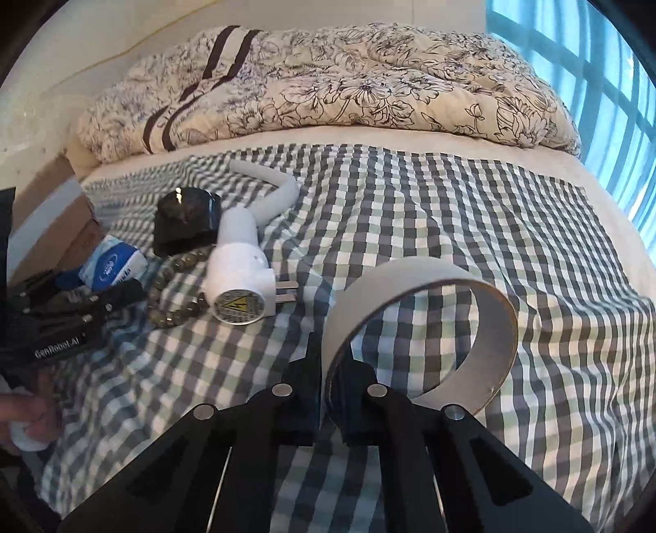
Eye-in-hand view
<question>What's the range from the camera to the spot at pixel (528, 220)?</question>
<answer>Close to 7.8 in.</answer>
<question>Estimate depth: the spot at pixel (474, 259).</question>
<answer>I'd estimate 6.4 in.</answer>
<question>Find the distance between the spot at pixel (295, 288) and the camera.</question>
<answer>Looks like 6.6 in.</answer>
<question>Guess how far the spot at pixel (222, 358) is from the lens.</question>
<answer>Approximately 5.8 in.</answer>
